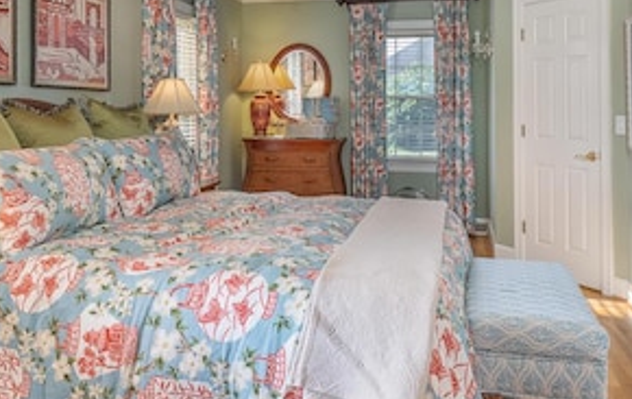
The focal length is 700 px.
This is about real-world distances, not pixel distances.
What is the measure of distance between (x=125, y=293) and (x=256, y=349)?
46cm

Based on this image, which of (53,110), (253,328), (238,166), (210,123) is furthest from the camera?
(238,166)

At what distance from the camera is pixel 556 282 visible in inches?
112

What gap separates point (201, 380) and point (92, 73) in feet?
8.78

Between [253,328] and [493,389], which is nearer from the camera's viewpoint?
[253,328]

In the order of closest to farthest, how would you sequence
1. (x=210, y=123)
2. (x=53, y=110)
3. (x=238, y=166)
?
(x=53, y=110) → (x=210, y=123) → (x=238, y=166)

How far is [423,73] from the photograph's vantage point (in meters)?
7.03

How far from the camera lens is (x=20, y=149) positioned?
280 centimetres

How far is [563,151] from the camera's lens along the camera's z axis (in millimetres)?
5364

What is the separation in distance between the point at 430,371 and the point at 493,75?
4.50m

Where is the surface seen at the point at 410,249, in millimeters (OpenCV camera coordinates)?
(304, 161, 2360)

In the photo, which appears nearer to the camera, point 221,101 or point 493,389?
point 493,389

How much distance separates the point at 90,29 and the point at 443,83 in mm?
3721

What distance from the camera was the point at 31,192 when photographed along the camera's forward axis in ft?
7.99

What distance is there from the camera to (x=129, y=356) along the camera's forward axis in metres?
2.07

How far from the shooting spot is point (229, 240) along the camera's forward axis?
8.08 feet

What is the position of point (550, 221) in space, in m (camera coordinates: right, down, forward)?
(1.76, 0.16, 5.53)

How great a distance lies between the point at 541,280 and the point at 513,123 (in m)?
3.18

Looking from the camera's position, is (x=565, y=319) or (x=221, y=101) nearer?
(x=565, y=319)

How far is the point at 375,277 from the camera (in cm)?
201

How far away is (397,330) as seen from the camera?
1904mm

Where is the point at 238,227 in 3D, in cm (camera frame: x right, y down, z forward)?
(-31, 11, 279)

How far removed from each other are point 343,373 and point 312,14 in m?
5.61
